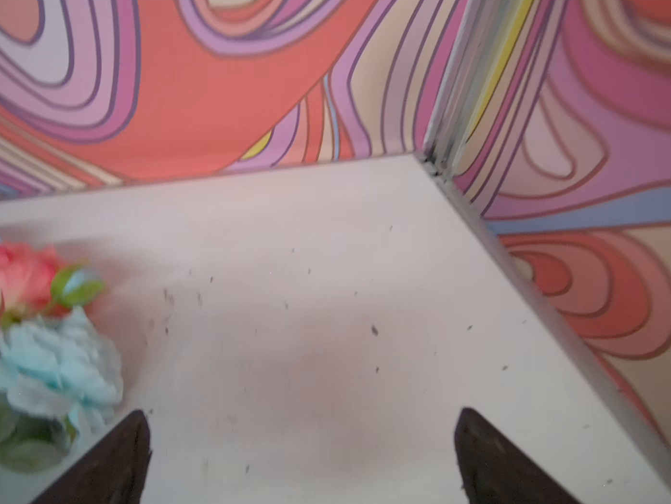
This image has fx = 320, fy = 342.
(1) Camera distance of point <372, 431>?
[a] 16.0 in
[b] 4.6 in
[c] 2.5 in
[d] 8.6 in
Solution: [d]
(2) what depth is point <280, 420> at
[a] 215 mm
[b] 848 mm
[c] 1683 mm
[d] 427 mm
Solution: [a]
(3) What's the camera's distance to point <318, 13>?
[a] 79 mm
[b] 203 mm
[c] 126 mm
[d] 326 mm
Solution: [d]
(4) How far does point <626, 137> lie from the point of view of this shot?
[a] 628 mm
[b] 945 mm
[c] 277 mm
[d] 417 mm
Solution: [c]
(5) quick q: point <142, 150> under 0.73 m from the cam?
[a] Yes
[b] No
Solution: [a]
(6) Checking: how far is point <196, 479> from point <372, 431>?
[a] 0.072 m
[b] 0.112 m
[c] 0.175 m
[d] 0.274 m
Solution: [b]
